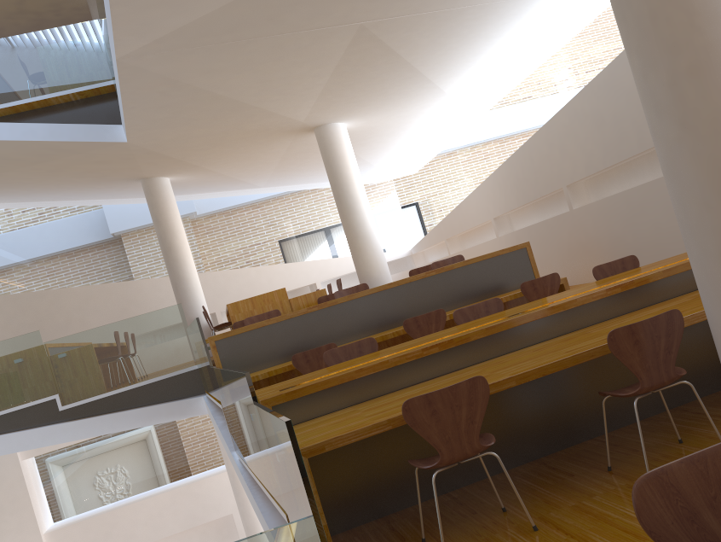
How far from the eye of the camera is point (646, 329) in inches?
130

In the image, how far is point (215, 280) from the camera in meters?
13.7

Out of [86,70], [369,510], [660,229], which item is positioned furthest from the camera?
[86,70]

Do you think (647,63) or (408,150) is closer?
(647,63)

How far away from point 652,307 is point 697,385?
1.83 ft

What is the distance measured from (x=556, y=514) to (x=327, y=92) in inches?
243

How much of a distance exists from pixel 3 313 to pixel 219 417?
269 inches

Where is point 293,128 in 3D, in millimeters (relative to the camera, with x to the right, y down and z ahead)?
(-869, -1853, 9908)

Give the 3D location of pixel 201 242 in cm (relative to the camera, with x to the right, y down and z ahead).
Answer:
(-290, -51, 1393)

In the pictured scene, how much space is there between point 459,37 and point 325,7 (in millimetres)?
1869

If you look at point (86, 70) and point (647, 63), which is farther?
point (86, 70)

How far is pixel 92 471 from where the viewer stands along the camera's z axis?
43.5ft

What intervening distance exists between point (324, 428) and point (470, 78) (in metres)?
6.35

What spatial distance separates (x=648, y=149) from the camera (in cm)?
636

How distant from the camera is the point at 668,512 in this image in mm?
1335

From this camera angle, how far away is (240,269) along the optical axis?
13.8 m

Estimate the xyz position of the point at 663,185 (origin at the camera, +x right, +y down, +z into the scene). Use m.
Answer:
(2.54, -0.72, 6.25)

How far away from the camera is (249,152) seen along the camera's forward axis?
35.7 ft

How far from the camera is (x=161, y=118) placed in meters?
8.32

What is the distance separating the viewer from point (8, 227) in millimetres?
13383

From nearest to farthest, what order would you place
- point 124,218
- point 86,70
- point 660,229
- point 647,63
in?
point 647,63
point 660,229
point 86,70
point 124,218

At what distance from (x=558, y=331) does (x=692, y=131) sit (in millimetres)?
1653

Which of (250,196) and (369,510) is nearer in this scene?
(369,510)
